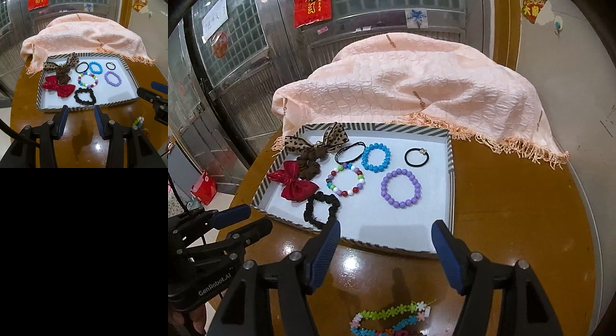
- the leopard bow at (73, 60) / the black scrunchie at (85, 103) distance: 0.177m.
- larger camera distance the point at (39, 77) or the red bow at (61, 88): The point at (39, 77).
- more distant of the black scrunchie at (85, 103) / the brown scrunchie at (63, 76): The brown scrunchie.
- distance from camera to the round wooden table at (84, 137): 0.175m.
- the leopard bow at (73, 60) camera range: 0.301m.
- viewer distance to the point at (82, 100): 0.236m.
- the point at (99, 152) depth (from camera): 0.148m.
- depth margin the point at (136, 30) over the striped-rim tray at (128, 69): 0.177m.
